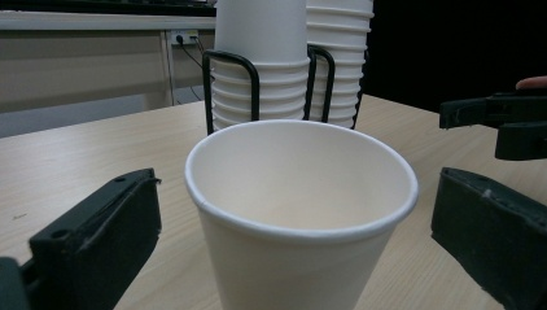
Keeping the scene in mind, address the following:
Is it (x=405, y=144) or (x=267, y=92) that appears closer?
(x=267, y=92)

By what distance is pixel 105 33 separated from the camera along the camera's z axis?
128.3 cm

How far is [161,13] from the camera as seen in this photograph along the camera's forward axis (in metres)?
1.087

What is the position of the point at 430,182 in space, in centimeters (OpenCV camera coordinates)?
(17.5, 3.0, 31.1)

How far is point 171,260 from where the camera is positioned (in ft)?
0.649

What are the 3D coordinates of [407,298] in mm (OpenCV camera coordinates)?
(87, 93, 181)

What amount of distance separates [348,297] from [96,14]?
1171 mm

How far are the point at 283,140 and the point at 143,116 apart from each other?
14.76 inches

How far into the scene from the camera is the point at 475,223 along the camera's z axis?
0.065 m

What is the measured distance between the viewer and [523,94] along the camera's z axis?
25.6 centimetres

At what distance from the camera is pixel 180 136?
382 millimetres

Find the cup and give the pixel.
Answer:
(300, 221)

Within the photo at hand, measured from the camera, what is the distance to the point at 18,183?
26.8cm

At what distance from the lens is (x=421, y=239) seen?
0.754 ft

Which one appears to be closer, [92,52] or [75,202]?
[75,202]

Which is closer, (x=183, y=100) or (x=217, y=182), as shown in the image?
(x=217, y=182)

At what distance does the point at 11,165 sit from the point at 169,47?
4.498 ft

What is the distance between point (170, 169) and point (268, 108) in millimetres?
144
